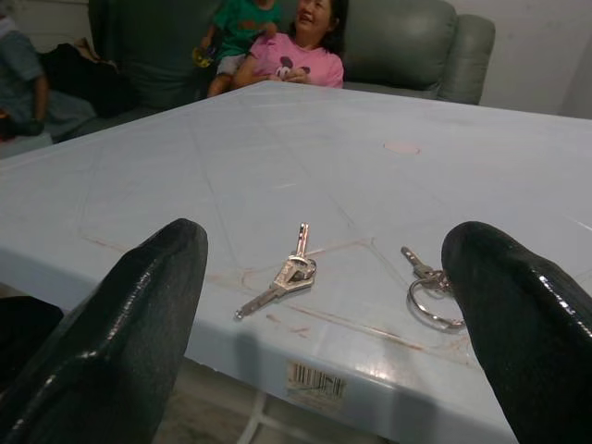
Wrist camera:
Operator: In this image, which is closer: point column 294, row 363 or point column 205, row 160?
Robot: point column 294, row 363
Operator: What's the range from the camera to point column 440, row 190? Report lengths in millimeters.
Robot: 372
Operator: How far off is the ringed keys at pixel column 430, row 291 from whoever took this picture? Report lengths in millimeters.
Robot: 232
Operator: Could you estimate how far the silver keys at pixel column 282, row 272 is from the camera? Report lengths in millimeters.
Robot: 230
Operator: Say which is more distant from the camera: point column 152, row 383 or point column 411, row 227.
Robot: point column 411, row 227
